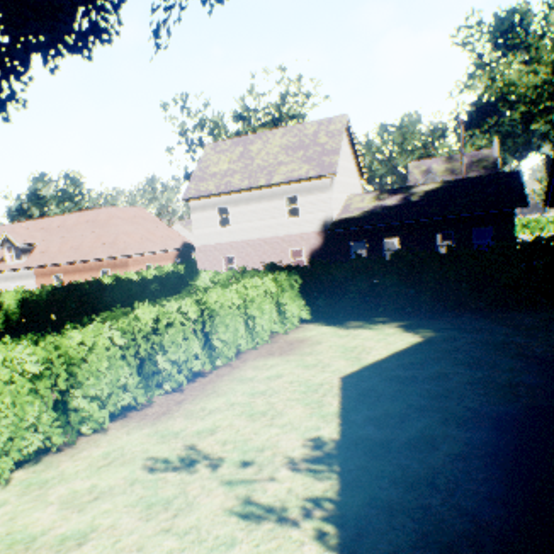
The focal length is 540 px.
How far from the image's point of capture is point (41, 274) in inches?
1758

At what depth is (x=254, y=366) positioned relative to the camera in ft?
51.4

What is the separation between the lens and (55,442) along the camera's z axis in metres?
9.61

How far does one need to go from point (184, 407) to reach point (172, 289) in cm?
1414

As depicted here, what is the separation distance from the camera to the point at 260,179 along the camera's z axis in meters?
37.8

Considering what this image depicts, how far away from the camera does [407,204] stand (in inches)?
1418

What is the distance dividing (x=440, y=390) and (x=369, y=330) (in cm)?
736

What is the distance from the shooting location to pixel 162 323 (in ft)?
43.2

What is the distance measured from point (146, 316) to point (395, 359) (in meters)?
6.72

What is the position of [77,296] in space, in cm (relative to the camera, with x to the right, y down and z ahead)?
(-1096, 110, 2842)

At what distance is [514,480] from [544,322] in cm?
1149

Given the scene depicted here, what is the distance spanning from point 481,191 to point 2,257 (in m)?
39.5

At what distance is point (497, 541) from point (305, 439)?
3.94 metres

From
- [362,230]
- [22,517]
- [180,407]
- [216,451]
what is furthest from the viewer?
[362,230]

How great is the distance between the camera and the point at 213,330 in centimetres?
1553

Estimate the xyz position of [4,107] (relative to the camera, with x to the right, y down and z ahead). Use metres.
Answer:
(-7.97, -4.92, 15.16)

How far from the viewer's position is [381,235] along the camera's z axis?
35.3 metres

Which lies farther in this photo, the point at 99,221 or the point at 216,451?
the point at 99,221

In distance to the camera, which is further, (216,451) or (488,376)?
(488,376)

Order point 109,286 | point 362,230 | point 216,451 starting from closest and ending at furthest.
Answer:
point 216,451
point 109,286
point 362,230

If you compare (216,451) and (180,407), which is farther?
(180,407)

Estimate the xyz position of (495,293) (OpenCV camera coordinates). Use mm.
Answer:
(7661, 676, 21036)

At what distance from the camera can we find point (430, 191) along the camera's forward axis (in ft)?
123
